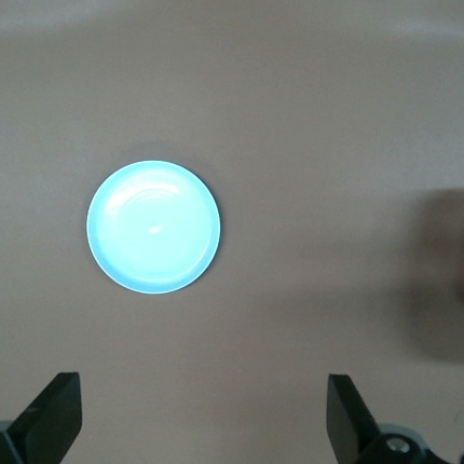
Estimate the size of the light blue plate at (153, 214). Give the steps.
Physical span ~ 18.5 cm
Edges: (87, 227), (219, 227)
Span in the image = 219 - 87 = 132 px
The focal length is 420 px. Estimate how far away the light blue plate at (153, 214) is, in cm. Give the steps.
Distance = focal length * physical span / span in the image = 420 * 18.5 / 132 = 58.9 cm
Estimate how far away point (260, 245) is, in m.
0.60
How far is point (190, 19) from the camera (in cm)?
58.1
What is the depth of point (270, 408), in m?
0.62
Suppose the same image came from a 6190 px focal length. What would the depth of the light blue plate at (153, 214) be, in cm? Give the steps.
Distance = focal length * physical span / span in the image = 6190 * 18.5 / 132 = 867.5 cm
